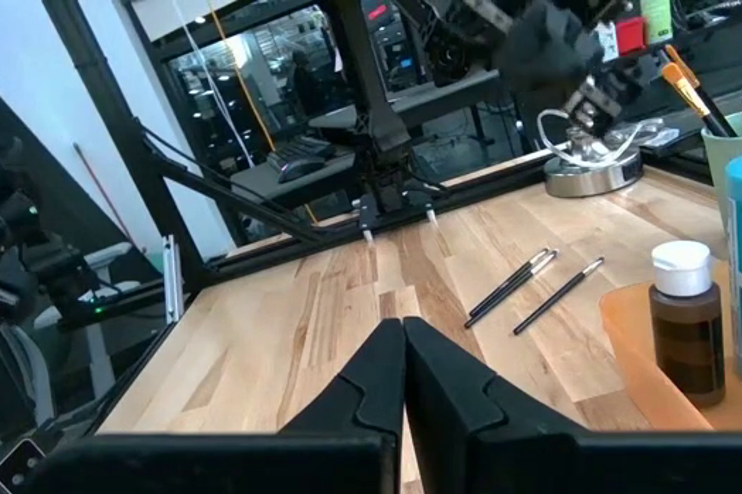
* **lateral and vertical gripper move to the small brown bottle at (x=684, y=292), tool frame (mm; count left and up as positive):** (-162, -50)
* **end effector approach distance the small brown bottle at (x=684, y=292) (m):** 0.128
